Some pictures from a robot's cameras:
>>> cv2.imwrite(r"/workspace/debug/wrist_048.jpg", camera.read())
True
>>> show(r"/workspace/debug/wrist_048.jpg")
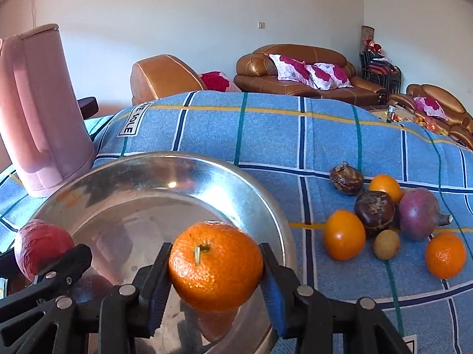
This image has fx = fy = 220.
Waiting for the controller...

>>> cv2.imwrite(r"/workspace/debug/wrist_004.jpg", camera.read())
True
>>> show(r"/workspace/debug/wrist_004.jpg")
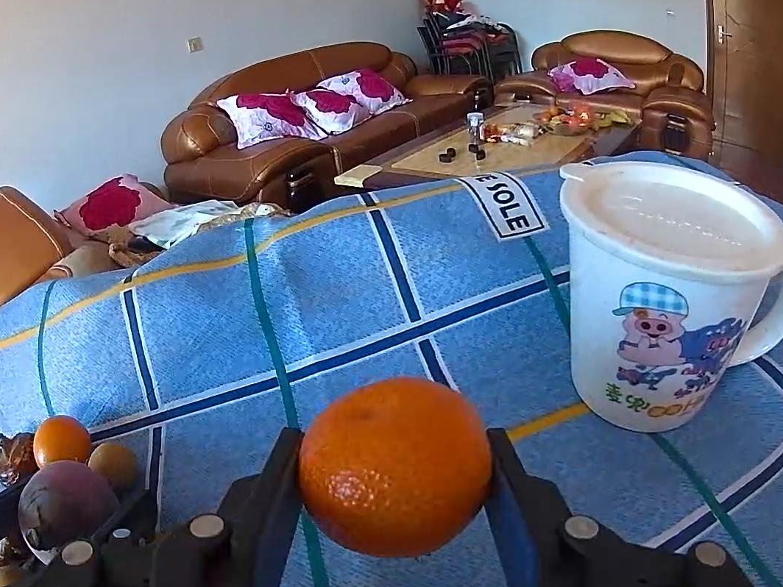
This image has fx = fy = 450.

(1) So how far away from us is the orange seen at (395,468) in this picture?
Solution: 8.9cm
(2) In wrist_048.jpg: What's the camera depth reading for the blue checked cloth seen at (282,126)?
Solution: 25.4cm
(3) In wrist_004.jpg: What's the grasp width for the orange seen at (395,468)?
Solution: 4.3cm
